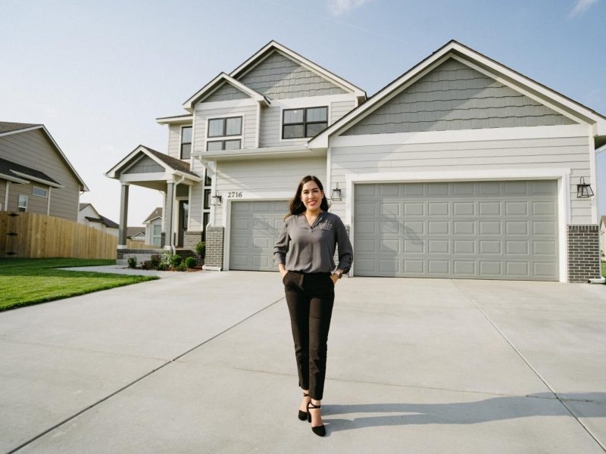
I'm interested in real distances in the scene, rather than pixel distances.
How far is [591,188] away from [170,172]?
12.7m

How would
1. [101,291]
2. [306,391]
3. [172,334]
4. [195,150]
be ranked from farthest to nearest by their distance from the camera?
[195,150], [101,291], [172,334], [306,391]

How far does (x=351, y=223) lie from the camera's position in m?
8.66

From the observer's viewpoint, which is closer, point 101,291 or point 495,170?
point 101,291

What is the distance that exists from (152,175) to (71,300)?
7.23 meters

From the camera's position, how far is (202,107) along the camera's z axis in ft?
43.4

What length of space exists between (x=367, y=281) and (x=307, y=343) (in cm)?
585

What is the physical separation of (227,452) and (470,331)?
318 cm

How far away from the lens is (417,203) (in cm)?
837

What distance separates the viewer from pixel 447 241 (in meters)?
8.09

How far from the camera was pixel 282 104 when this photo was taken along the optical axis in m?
12.7

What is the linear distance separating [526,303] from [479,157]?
436 centimetres

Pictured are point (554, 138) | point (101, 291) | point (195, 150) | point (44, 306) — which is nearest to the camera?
point (44, 306)

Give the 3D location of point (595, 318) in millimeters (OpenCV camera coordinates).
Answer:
(4113, 1295, 4142)

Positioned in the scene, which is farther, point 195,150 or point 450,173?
point 195,150

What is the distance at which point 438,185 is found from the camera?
8.28 meters

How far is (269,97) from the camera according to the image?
1304cm

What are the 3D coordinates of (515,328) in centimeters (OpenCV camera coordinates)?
(267, 127, 374)

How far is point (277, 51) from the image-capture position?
13.2 m

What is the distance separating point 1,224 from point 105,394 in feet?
51.9

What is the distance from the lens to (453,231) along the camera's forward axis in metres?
8.06

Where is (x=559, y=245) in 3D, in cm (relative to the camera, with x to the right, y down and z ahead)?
(645, 46, 744)

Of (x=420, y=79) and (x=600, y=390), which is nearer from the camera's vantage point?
(x=600, y=390)
